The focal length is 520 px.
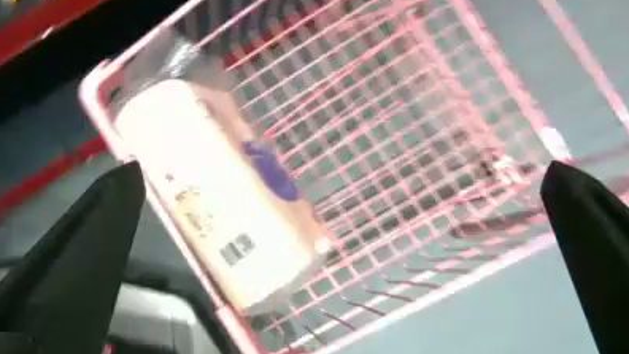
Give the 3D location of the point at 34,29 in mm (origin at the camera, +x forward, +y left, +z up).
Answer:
(703, 382, 201)

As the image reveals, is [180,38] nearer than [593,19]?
Yes

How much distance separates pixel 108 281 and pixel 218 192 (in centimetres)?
29.7

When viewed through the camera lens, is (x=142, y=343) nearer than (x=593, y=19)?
Yes

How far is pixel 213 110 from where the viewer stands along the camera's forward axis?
428 millimetres

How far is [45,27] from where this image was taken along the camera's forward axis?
701 millimetres

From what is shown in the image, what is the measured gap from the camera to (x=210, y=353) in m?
0.89

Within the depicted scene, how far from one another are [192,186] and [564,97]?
1.00m

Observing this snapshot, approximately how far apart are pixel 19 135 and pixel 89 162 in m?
0.14

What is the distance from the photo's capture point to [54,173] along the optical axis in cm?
109.3

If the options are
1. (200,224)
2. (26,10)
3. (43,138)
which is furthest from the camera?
(43,138)

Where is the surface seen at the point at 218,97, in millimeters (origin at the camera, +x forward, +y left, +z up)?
(445, 82, 67)

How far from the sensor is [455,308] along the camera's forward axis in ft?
3.50

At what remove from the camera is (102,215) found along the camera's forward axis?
0.11m

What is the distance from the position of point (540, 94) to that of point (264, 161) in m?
0.91

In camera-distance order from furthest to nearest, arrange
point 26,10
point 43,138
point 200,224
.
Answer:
1. point 43,138
2. point 26,10
3. point 200,224

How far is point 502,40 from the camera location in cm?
116.1

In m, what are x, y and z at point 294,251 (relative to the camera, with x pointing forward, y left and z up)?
(0.404, 0.016, -0.059)

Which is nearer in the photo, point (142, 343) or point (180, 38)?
point (180, 38)

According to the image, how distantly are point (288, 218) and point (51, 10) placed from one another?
0.51 meters

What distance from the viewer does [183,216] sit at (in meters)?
0.41

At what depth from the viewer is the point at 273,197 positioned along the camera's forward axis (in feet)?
1.38
